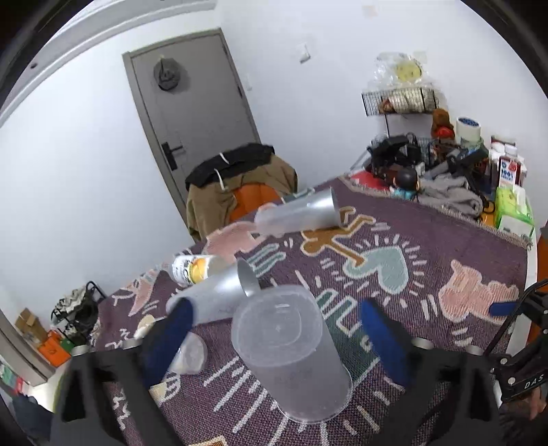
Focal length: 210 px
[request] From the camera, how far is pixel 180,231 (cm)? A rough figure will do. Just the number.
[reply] 165
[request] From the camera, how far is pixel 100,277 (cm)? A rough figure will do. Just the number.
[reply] 133
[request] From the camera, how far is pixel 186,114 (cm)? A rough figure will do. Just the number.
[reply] 135
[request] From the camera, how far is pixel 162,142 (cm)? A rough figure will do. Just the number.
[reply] 133
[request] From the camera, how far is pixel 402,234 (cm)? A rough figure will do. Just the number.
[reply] 36
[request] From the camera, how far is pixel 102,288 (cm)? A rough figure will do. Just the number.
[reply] 137
